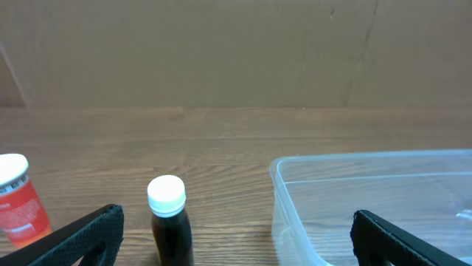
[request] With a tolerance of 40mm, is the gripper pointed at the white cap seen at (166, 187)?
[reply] No.
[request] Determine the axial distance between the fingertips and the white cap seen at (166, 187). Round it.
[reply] 8cm or so.
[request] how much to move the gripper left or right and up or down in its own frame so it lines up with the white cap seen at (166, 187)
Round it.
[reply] Shift 6cm to the left and 5cm down.
